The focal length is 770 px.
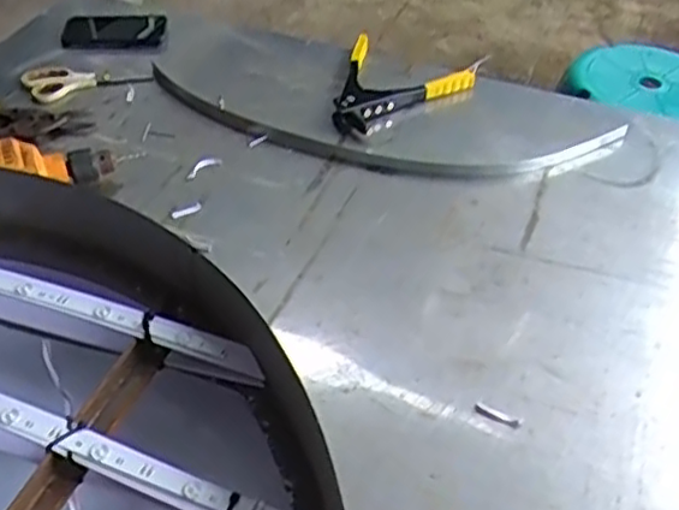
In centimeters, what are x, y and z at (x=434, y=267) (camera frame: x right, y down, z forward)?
(11.1, 1.5, 89.4)

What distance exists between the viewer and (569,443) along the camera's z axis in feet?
2.409

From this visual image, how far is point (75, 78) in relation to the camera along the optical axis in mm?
1214

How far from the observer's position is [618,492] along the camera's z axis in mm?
691

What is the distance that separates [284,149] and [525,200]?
0.344 meters

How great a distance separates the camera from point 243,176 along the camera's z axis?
1037 mm

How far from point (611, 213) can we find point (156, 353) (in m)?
0.623

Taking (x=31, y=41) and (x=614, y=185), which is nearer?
(x=614, y=185)

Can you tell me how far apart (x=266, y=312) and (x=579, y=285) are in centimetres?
36.6

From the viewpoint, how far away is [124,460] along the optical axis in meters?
0.583

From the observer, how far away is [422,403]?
0.759m

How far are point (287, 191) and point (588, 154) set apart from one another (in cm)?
42.5

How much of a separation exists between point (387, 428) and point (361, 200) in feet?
1.183

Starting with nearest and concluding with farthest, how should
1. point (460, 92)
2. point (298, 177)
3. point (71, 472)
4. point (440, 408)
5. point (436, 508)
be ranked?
point (71, 472) → point (436, 508) → point (440, 408) → point (298, 177) → point (460, 92)

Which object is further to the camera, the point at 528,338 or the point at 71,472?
the point at 528,338

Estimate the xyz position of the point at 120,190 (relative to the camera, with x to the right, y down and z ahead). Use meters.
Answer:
(-0.292, -0.086, 1.022)

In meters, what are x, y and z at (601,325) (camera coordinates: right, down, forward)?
(0.289, 0.078, 0.849)

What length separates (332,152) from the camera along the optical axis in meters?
1.080

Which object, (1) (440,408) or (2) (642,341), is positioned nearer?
(1) (440,408)

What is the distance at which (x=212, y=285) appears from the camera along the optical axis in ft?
2.242

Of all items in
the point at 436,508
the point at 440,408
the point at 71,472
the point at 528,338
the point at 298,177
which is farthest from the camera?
the point at 298,177

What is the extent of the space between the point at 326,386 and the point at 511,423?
0.605 ft

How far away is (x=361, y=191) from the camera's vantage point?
102.0 centimetres
